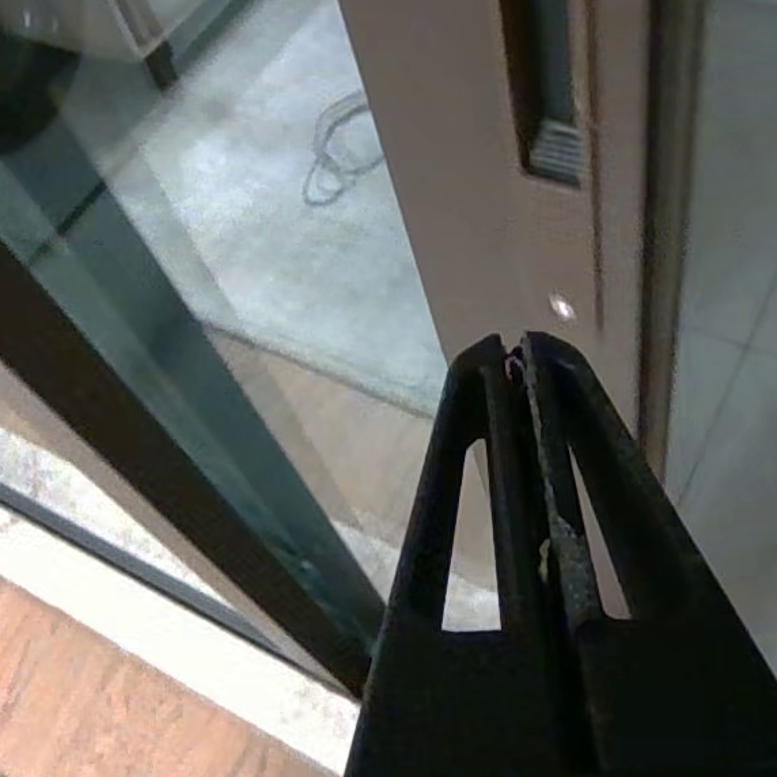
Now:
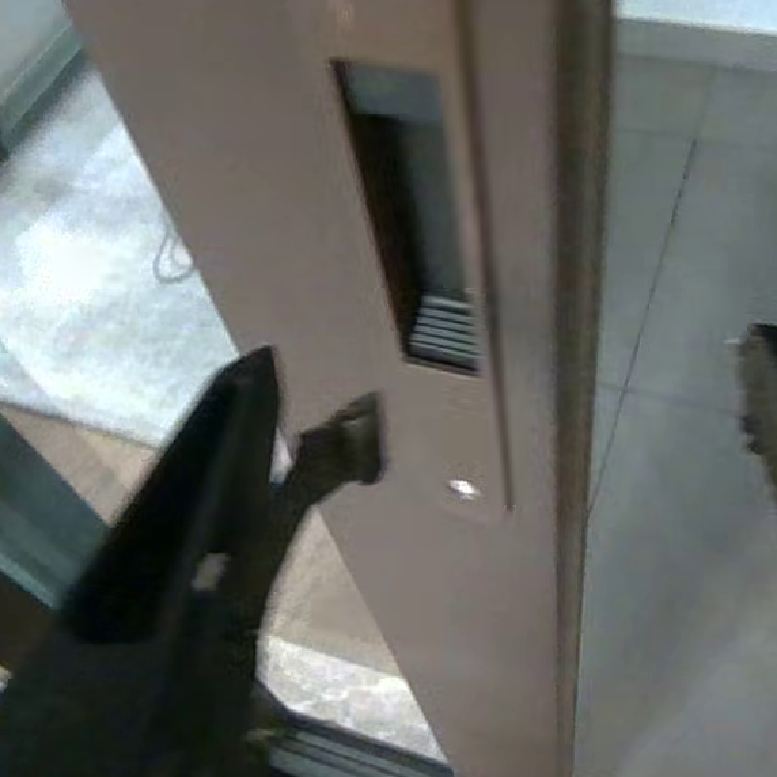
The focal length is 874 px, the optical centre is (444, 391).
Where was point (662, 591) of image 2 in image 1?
[761, 545]
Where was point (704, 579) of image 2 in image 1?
out of view
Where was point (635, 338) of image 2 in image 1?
[764, 296]
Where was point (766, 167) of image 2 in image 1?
out of view
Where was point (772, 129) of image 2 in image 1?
out of view
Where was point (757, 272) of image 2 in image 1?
out of view
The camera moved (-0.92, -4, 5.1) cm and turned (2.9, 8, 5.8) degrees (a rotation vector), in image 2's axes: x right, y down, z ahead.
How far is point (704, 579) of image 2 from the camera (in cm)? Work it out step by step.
Same point in image 1: out of view, so can't triangulate
Depth ≈ 127.2 cm
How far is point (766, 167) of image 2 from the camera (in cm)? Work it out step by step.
Same point in image 1: out of view, so can't triangulate
Depth ≈ 172.2 cm
